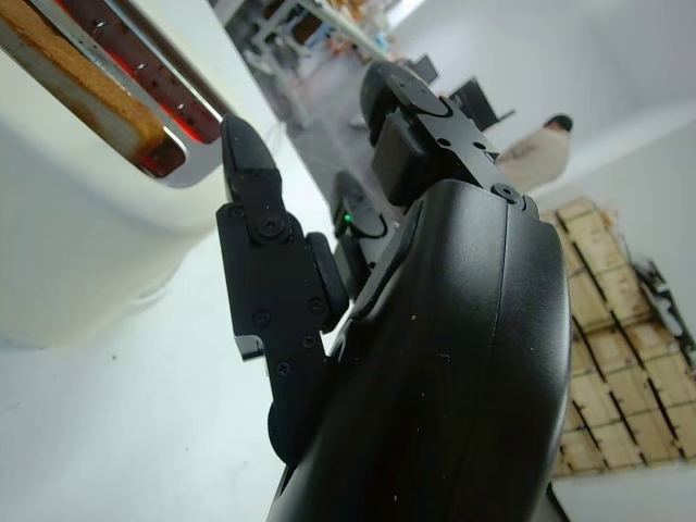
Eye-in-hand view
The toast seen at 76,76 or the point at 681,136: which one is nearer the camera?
The toast seen at 76,76
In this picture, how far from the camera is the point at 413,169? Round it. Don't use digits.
Four inches
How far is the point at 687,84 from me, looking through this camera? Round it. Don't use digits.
Ninety-six inches
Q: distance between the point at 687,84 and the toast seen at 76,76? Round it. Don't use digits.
One hundred fifty-four inches
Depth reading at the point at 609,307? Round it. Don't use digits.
Ninety-three inches
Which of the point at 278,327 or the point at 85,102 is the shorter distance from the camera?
The point at 278,327
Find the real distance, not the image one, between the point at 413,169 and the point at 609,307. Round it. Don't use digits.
One hundred nineteen inches
